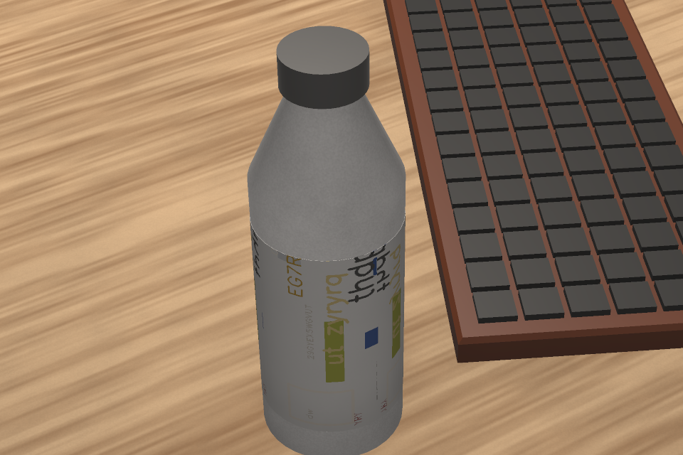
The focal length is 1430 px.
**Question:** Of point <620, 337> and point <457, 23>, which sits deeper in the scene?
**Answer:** point <457, 23>

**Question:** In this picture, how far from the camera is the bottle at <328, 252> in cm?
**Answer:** 47.7 cm

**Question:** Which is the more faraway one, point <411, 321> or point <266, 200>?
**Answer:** point <411, 321>

